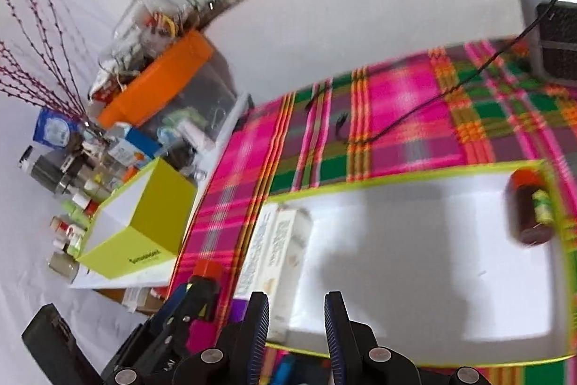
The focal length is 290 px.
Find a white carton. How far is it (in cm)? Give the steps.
Position in the image: (281, 269)
Edge pixels: (260, 270), (298, 278)
Size in the image = √((298 − 260)² + (278 − 270)²) = 39 px
Actual size ≈ 3.7 cm
Distance from the camera = focal length × actual size ÷ size in the image = 290 × 3.7 ÷ 39 = 27.5 cm
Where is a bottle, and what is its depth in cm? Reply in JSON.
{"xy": [534, 214], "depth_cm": 15.7}
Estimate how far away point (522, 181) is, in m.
0.174
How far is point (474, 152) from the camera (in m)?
0.244
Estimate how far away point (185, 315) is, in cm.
20.6
